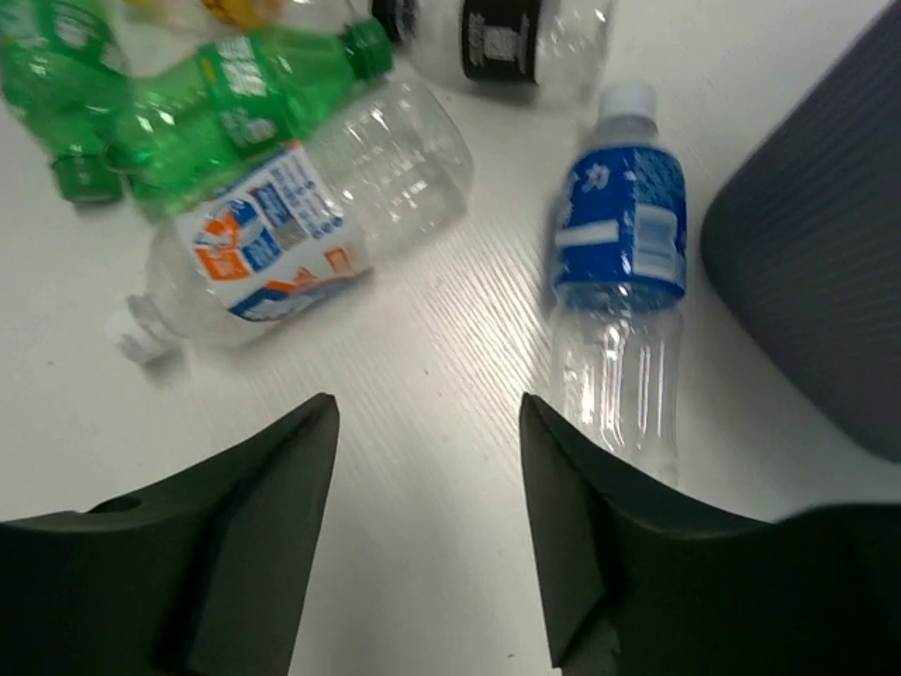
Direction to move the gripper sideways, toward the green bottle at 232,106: left.
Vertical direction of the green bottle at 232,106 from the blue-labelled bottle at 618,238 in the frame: up
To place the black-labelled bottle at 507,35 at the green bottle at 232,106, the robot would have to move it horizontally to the left in the image.
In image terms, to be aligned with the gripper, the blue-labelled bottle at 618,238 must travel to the left.
